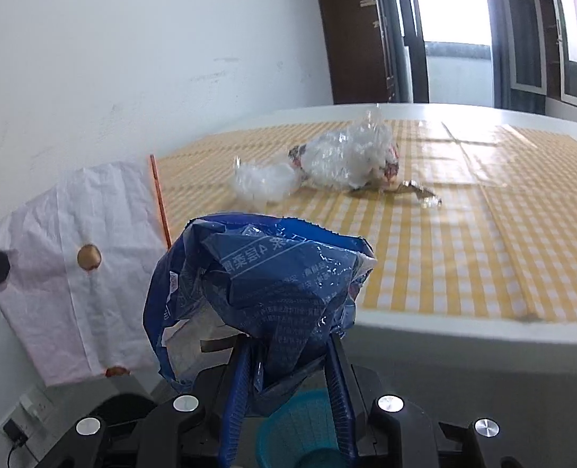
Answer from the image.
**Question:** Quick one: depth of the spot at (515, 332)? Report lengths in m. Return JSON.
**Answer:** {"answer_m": 0.169}

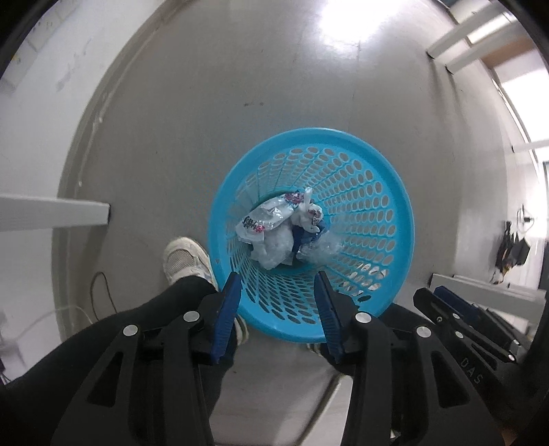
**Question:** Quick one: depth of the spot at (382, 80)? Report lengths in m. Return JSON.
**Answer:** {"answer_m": 0.504}

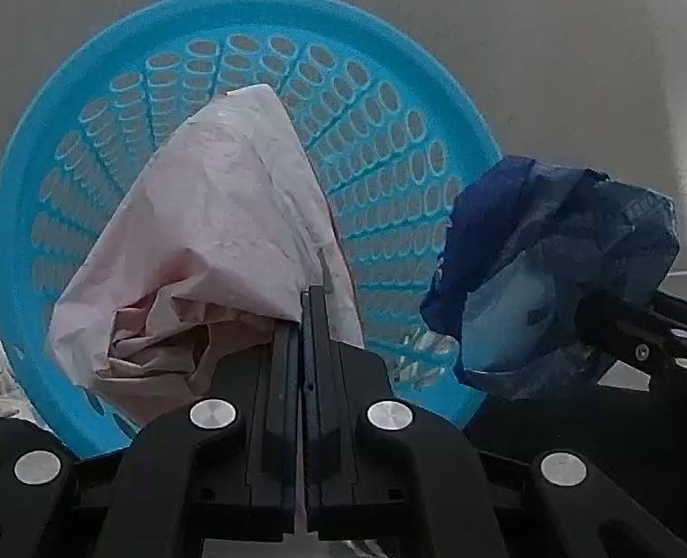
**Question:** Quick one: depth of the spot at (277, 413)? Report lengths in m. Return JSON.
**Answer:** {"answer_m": 0.092}

